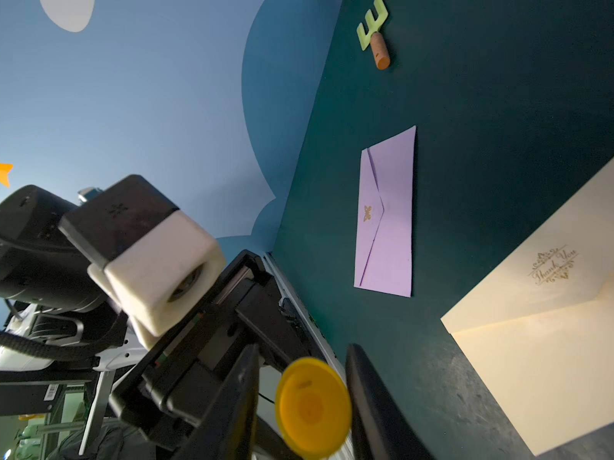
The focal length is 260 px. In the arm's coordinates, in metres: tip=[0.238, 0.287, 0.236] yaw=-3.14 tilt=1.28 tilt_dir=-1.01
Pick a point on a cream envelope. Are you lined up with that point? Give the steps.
Cream envelope: at (555, 328)
Where the gripper would land if it went straight down: (309, 363)
Gap right in the picture ≈ 0.001 m
Gap up in the picture ≈ 0.024 m
Picture right, in the arm's axes = (cos(yaw), sin(yaw)) = (cos(-3.14), sin(-3.14)) = (-1.000, -0.002)
Picture up, in the arm's axes = (-sin(yaw), cos(yaw)) = (0.002, -1.000)
Move = gap right * picture right + gap up * picture up = 0.001 * (-1.000, -0.002) + 0.024 * (0.002, -1.000) = (-0.001, -0.024) m
Goal = tip + move = (0.238, 0.287) + (-0.001, -0.024) = (0.237, 0.263) m
Length of the move = sqrt((-0.001)^2 + (-0.024)^2) = 0.024 m
Lined up (within 0.02 m)? 0.024 >= 0.02, so no
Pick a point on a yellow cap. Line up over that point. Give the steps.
Yellow cap: at (312, 396)
Where the gripper would land if it went straight down: (309, 363)
Gap right in the picture ≈ 0.004 m
Gap up in the picture ≈ -0.009 m
Picture right, in the arm's axes = (cos(yaw), sin(yaw)) = (cos(-3.14), sin(-3.14)) = (-1.000, -0.002)
Picture up, in the arm's axes = (-sin(yaw), cos(yaw)) = (0.002, -1.000)
Move = gap right * picture right + gap up * picture up = 0.004 * (-1.000, -0.002) + (-0.009) * (0.002, -1.000) = (-0.004, 0.009) m
Goal = tip + move = (0.238, 0.287) + (-0.004, 0.009) = (0.234, 0.296) m
Length of the move = sqrt((-0.004)^2 + 0.009^2) = 0.010 m
Lined up before moving (within 0.02 m)? 0.010 < 0.02, so yes
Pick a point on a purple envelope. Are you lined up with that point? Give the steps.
Purple envelope: at (383, 267)
Where the gripper would land if it went straight down: (309, 363)
Gap right in the picture ≈ -0.159 m, after correcting for the viewing angle (in raw pixels, the point is right of the landing spot)
Gap up in the picture ≈ 0.112 m
Picture right, in the arm's axes = (cos(yaw), sin(yaw)) = (cos(-3.14), sin(-3.14)) = (-1.000, -0.002)
Picture up, in the arm's axes = (-sin(yaw), cos(yaw)) = (0.002, -1.000)
Move = gap right * picture right + gap up * picture up = -0.159 * (-1.000, -0.002) + 0.112 * (0.002, -1.000) = (0.159, -0.112) m
Goal = tip + move = (0.238, 0.287) + (0.159, -0.112) = (0.397, 0.175) m
Length of the move = sqrt(0.159^2 + (-0.112)^2) = 0.194 m
Lined up (within 0.02 m)? 0.194 >= 0.02, so no
